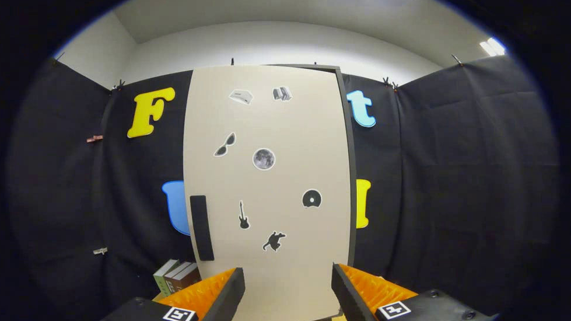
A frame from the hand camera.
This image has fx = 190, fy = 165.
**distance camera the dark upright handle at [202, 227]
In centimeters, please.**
30.3 cm

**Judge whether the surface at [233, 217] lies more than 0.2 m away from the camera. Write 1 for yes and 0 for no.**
1

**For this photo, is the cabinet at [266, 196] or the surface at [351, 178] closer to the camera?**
the cabinet at [266, 196]

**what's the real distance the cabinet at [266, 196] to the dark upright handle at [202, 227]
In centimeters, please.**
13.9 cm

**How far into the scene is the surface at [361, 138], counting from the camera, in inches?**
39.5 in

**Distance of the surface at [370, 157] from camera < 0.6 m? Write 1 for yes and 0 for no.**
0

